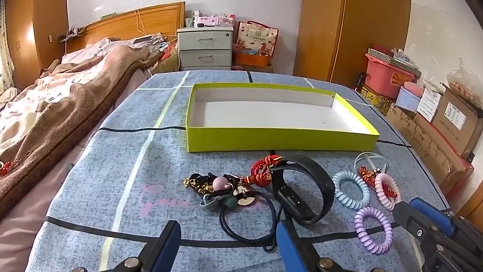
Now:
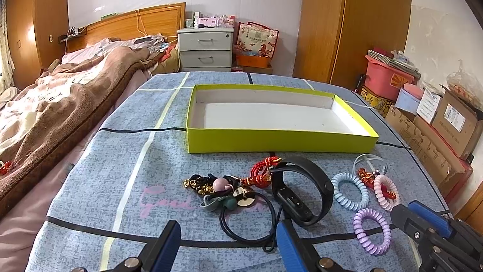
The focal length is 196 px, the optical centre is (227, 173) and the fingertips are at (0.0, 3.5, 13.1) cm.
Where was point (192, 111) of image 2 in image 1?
[192, 110]
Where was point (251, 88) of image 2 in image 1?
[251, 86]
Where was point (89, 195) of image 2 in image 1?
[89, 195]
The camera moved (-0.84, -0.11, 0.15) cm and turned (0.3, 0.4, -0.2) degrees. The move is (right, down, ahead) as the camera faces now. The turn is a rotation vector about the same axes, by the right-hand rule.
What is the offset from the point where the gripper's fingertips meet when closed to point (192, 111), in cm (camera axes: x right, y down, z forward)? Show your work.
In image 1: (192, 110)
Lens distortion: small
With the camera's turn undone = (192, 110) rotated by (-0.3, -0.4, 0.2) degrees = (191, 111)
Parallax in x = 191 − 192 = -1 px, too small to triangulate
Depth by eye ≈ 27.0 cm
Right of the camera ≈ -5.1 cm
Down from the camera ≈ -8.9 cm
From the fingertips = (right, down, depth) − fingertips = (-5.1, -8.9, 27.0) − (0.0, 3.5, 13.1) = (-5.1, -12.4, 13.9) cm
Between the fingers? no
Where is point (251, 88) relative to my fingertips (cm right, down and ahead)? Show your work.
In image 1: (251, 86)
Lens distortion: small
With the camera's turn undone = (251, 86) rotated by (-0.3, -0.4, 0.2) degrees = (250, 87)
Parallax in x = 250 − 251 = -1 px, too small to triangulate
Depth by eye ≈ 32.0 cm
Right of the camera ≈ 4.1 cm
Down from the camera ≈ -15.0 cm
From the fingertips = (right, down, depth) − fingertips = (4.1, -15.0, 32.0) − (0.0, 3.5, 13.1) = (4.1, -18.5, 18.9) cm
Between the fingers? no
